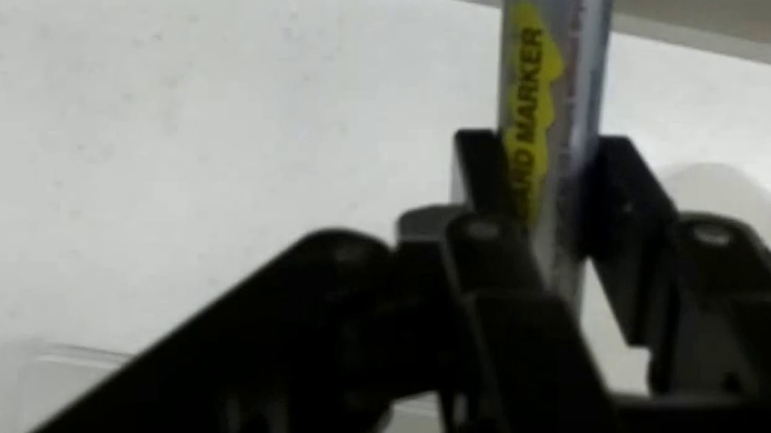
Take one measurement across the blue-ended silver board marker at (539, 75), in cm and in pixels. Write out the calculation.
Real size ≈ 1.7 cm
Edge pixels: (501, 74), (604, 78)
Apparent size = √((604 − 501)² + (78 − 74)²) = 103 px
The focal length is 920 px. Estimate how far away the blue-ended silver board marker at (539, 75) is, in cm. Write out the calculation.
Depth = focal length × real size / apparent size = 920 × 1.7 / 103 = 15.2 cm
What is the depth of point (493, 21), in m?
0.31
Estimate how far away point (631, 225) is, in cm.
14.1
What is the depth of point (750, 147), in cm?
33.1
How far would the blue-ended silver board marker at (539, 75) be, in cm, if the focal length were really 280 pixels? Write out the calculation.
Depth = focal length × real size / apparent size = 280 × 1.7 / 103 = 4.6 cm
